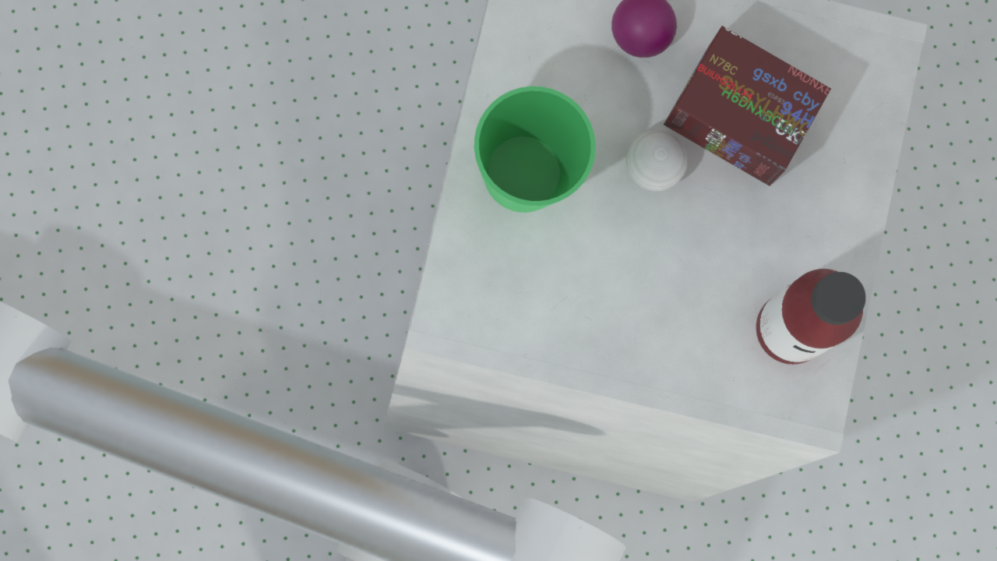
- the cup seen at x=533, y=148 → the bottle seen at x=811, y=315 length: 0.2 meters
